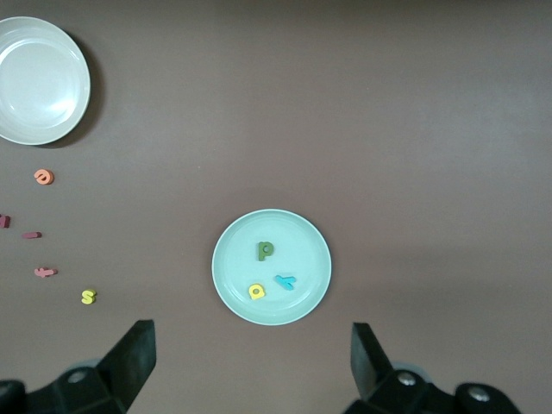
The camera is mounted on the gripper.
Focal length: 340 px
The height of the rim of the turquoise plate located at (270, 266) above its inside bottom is 17 mm.
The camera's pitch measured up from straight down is 5°.
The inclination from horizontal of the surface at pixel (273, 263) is 1°.
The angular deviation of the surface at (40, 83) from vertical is 89°.
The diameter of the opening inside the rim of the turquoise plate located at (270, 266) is 187 mm.
